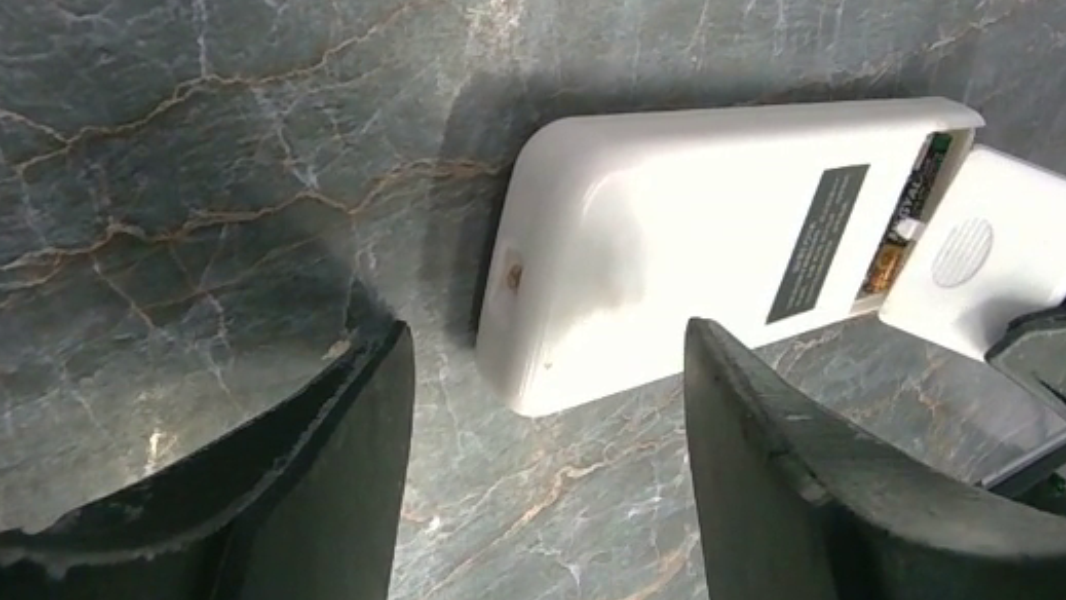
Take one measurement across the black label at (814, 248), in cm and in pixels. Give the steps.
Real size ≈ 3.6 cm
Edge pixels: (788, 318), (847, 166)
Apparent size = √((847 − 788)² + (318 − 166)²) = 163 px
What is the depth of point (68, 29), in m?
0.10
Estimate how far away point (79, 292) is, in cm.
11.3
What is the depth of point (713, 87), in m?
0.17
